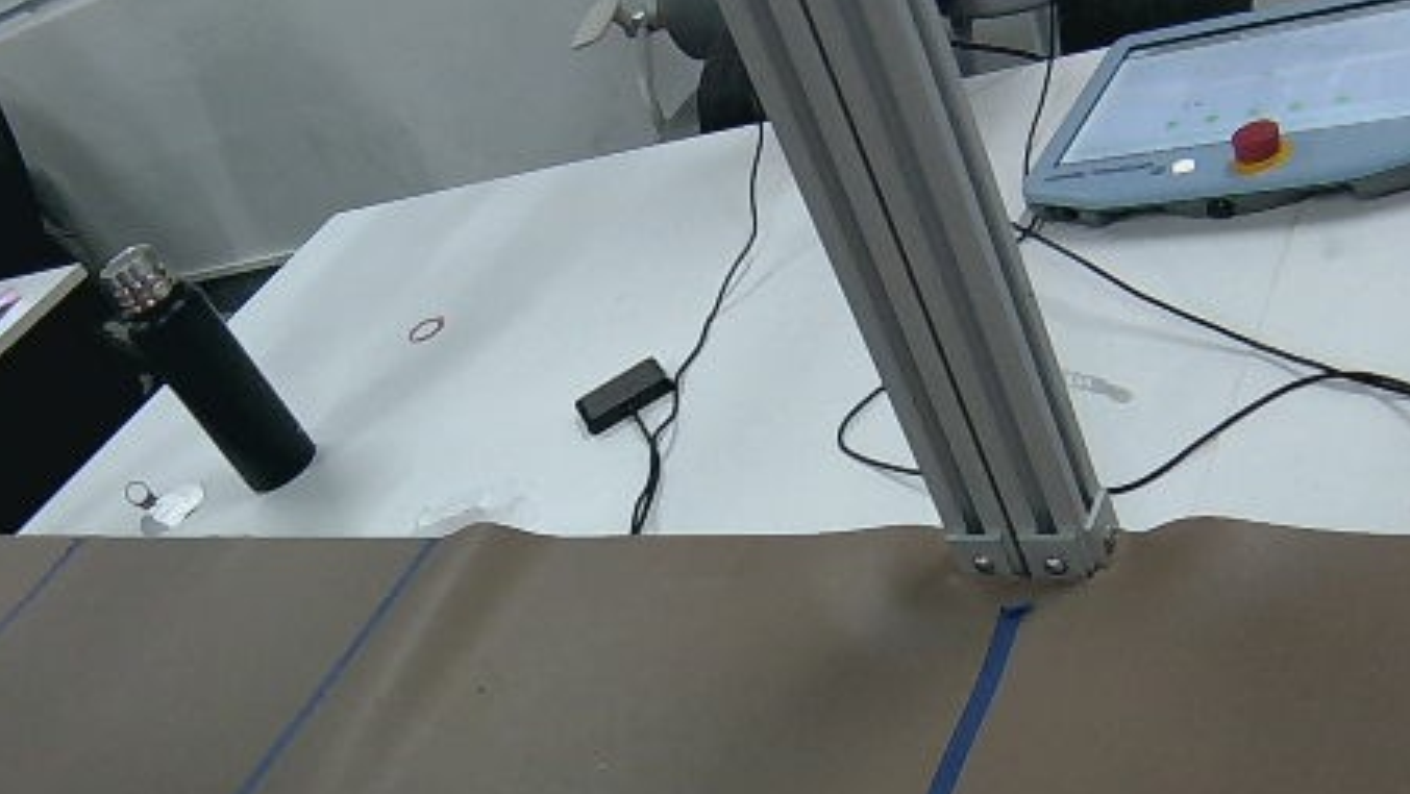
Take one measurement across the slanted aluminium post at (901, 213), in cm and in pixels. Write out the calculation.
True span ≈ 6.4 cm
Edges: (826, 243), (992, 177)
Span in the image = √((992 - 826)² + (243 - 177)²) = 179 px
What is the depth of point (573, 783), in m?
0.670
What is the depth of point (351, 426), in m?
1.323
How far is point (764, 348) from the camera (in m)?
1.094
